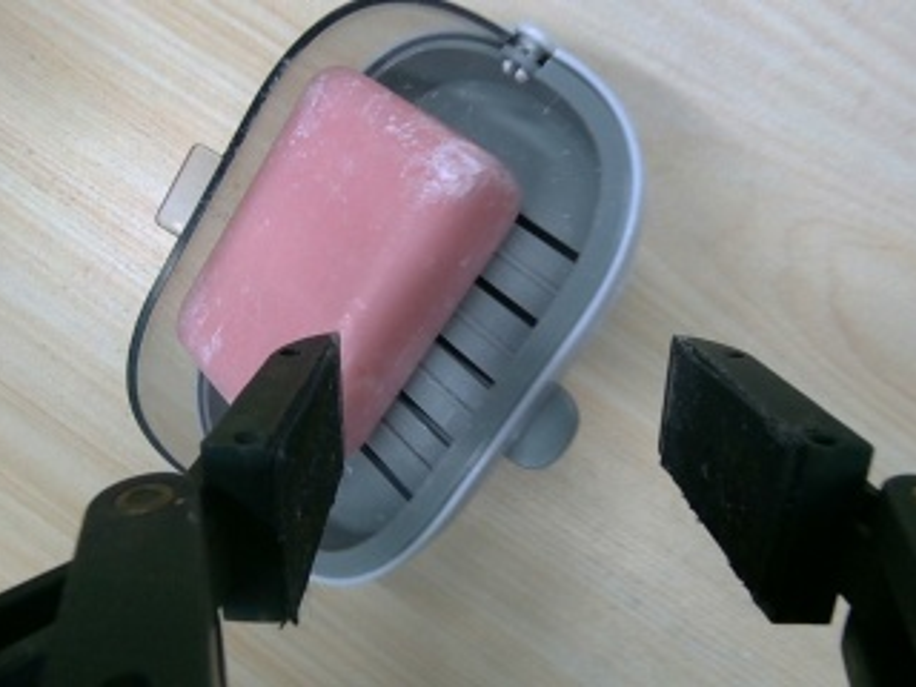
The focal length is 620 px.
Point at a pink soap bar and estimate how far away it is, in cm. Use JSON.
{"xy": [379, 207], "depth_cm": 13.4}
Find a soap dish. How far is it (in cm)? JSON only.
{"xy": [485, 407], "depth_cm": 14.8}
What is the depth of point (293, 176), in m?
0.14
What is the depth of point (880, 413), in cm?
17.5
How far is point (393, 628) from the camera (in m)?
0.21
